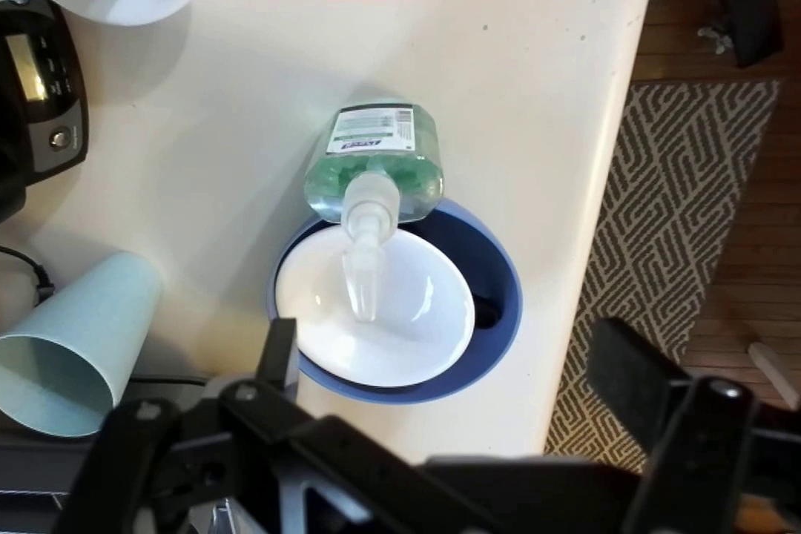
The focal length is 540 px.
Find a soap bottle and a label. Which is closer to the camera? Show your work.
Soap bottle: pixel (373, 188), depth ≈ 25.6 cm
Label: pixel (373, 128), depth ≈ 30.6 cm
Compare the depths: 25.6 < 30.6
Closer: soap bottle
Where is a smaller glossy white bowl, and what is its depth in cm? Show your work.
Pixel: (389, 353)
Edges: (276, 301), (474, 313)
Apparent span = sqrt((474 - 276)^2 + (313 - 301)^2) = 198 px
Actual span ≈ 13.4 cm
Depth = focal length * actual span / apparent span = 540 * 13.4 / 198 = 36.5 cm
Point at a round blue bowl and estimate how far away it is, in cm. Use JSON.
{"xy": [449, 228], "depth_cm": 33.0}
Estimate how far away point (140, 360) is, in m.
0.496
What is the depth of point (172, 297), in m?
0.457
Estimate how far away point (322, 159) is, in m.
0.283
